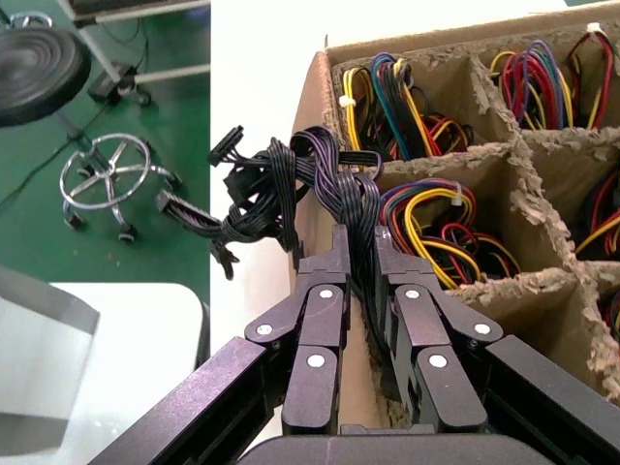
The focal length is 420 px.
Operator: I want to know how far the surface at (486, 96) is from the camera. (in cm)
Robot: 24.9
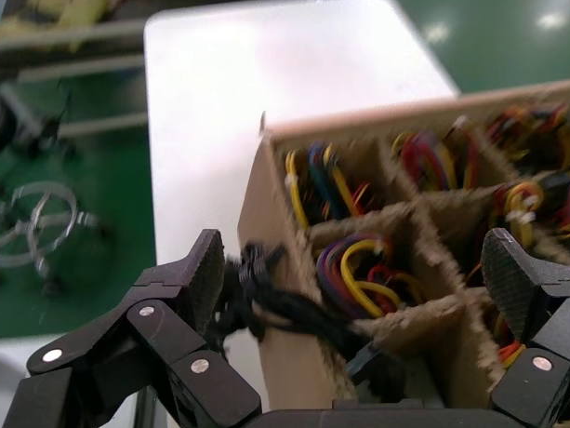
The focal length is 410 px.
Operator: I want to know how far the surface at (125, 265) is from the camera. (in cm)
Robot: 169.0
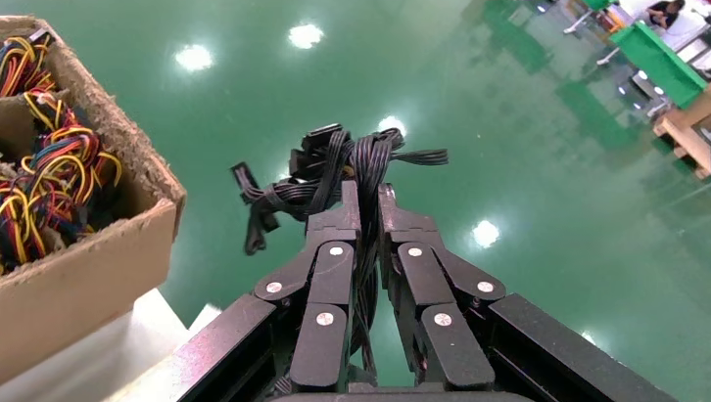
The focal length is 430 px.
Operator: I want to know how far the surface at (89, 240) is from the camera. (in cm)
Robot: 34.7
